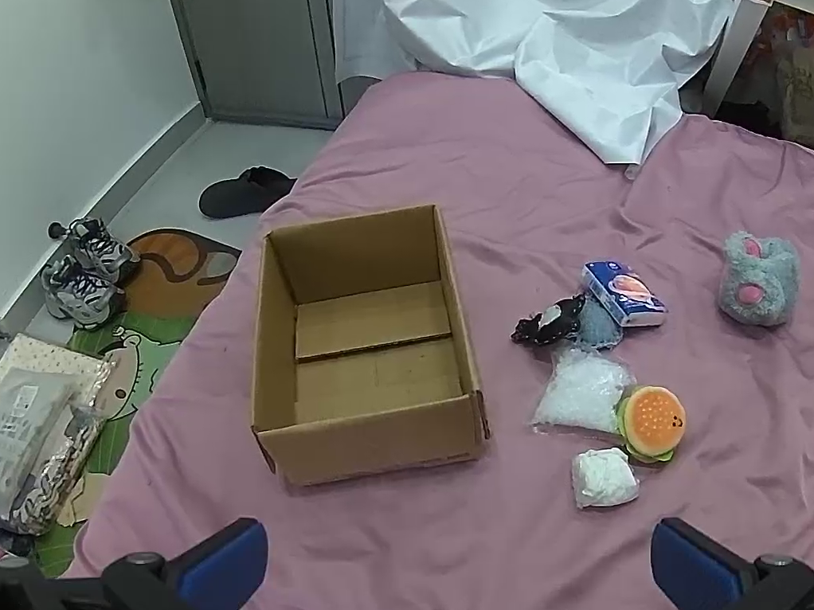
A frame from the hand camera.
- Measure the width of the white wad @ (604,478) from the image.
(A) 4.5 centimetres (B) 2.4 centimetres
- A
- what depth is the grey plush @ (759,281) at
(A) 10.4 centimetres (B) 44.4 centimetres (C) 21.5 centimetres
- B
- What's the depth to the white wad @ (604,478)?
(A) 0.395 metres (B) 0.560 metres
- A
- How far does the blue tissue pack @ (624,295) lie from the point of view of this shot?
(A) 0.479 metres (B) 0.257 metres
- A
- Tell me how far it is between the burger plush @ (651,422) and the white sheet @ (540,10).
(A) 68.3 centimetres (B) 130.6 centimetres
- A
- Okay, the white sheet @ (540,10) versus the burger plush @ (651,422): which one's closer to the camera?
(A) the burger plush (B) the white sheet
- A
